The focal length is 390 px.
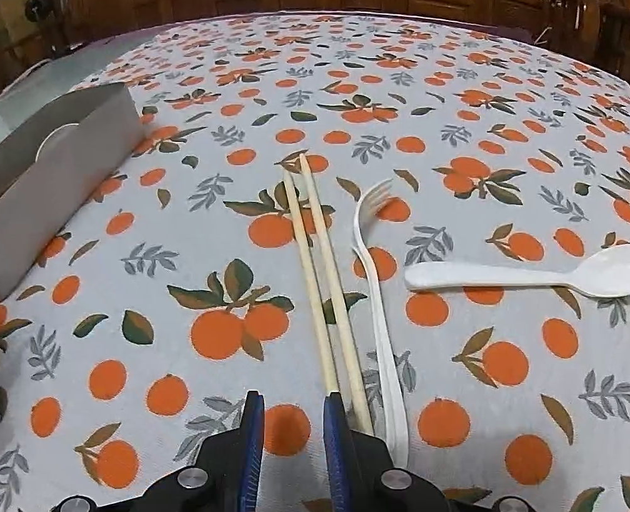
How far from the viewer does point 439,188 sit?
227mm

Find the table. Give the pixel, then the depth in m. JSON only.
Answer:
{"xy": [515, 95], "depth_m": 0.327}

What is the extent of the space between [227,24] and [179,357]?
659 mm

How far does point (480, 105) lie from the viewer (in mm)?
307

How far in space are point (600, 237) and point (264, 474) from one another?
23.1 cm

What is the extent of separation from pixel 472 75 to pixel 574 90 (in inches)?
5.68

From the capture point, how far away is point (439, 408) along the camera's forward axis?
0.137m

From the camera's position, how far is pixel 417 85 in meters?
0.336

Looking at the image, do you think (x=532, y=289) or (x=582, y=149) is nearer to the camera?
(x=532, y=289)

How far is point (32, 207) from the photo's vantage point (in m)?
0.208

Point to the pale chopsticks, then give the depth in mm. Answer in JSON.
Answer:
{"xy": [334, 276], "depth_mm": 181}

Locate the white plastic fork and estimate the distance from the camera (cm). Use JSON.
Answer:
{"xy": [380, 314], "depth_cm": 16.5}

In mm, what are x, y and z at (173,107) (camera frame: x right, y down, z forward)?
(-137, -152, 347)

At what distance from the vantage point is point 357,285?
0.180 m

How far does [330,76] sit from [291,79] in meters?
0.039

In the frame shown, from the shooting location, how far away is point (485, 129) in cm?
27.7

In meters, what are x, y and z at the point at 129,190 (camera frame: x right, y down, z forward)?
(-0.133, -0.052, 0.256)

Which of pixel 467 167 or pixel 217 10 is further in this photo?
pixel 217 10

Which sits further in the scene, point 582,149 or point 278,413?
point 582,149

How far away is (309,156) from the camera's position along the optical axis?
25.8 cm
